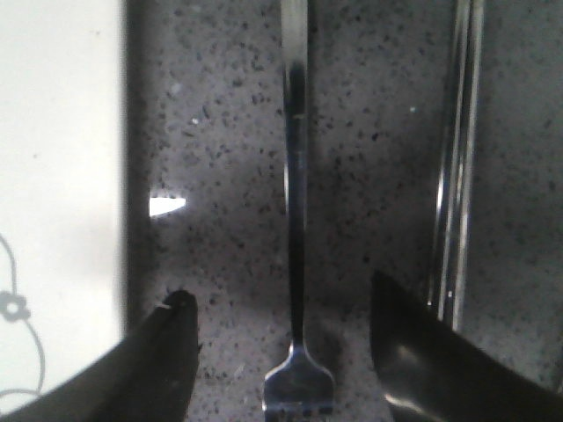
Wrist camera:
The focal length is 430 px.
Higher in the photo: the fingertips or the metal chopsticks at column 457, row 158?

the metal chopsticks at column 457, row 158

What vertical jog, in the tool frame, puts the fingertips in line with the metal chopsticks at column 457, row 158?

up: 0.033 m

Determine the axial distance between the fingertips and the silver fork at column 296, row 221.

0.037 m

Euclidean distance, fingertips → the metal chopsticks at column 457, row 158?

0.078 m

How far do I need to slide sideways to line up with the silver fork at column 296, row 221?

right: 0.003 m

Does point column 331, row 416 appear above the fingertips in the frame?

no

